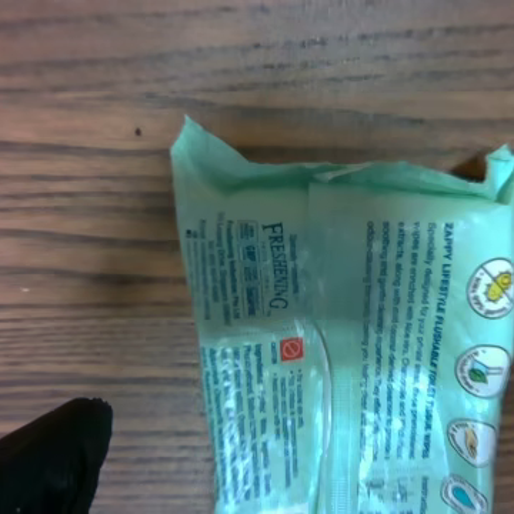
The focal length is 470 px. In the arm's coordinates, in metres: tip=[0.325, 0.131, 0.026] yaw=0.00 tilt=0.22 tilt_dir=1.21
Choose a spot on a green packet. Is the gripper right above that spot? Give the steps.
Green packet: at (351, 259)
Spot straight below the gripper: (320, 397)
Gap right in the image ≈ 0.006 m
Gap up in the image ≈ 0.033 m
Image right, in the arm's axes = (cos(yaw), sin(yaw)) = (cos(0.00), sin(0.00)) = (1.000, 0.000)
Image up, in the arm's axes = (-sin(yaw), cos(yaw)) = (0.000, 1.000)
Move = gap right * image right + gap up * image up = 0.006 * (1.000, 0.000) + 0.033 * (0.000, 1.000) = (0.006, 0.033) m
Goal = tip + move = (0.325, 0.131) + (0.006, 0.033) = (0.331, 0.164) m
Length of the move = sqrt(0.006^2 + 0.033^2) = 0.034 m
Lined up (within 0.02 m)? 0.034 >= 0.02, so no
